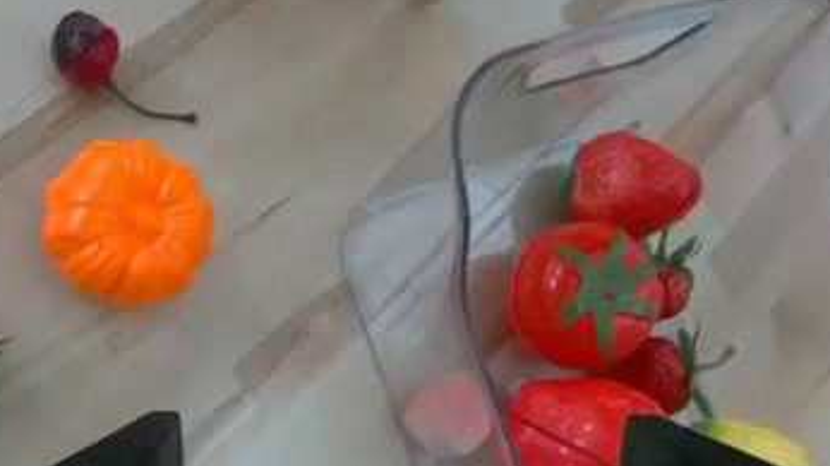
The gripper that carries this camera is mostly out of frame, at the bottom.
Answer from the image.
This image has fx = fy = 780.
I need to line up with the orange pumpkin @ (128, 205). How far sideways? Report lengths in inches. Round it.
About 3 inches to the left.
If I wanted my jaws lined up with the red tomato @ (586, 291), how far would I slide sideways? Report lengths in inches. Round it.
My estimate is 3 inches to the right.
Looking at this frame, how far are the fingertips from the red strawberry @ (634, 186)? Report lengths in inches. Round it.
About 9 inches straight-line.
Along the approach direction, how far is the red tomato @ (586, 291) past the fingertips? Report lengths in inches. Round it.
About 6 inches, forward only.
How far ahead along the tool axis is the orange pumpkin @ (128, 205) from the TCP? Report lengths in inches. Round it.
5 inches ahead.
